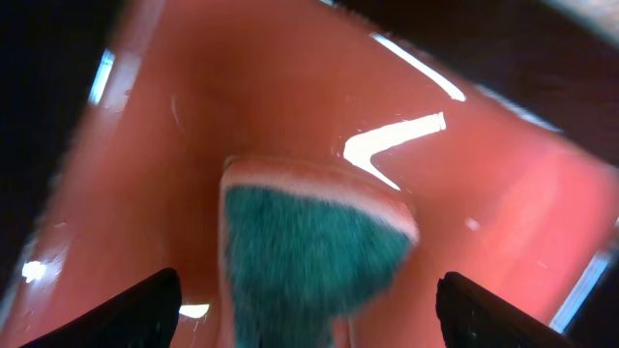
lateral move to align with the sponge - right 3 mm
